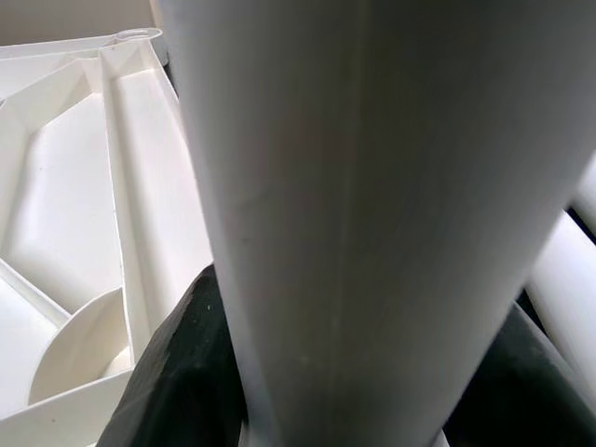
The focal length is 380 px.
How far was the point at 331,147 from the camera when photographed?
0.05 meters

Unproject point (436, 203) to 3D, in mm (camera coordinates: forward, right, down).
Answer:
(50, 18, -2)

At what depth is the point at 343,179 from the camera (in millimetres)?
49

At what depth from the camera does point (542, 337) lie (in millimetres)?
63

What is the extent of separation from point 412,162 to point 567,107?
2.3 cm

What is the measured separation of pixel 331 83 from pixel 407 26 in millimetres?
10

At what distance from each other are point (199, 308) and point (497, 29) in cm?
5.8

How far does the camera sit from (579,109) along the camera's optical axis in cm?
5.0

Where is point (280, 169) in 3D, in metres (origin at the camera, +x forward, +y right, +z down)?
(0.051, -0.002, -0.007)

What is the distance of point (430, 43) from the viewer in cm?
4.2

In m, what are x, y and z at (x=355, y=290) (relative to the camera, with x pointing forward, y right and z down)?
(0.055, 0.009, 0.010)

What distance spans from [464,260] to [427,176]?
0.050 ft

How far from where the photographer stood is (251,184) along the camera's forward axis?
0.05 metres

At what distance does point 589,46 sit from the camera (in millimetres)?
45

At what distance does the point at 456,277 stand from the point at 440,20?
35mm

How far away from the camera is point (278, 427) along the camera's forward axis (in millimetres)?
62

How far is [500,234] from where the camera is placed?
0.06m
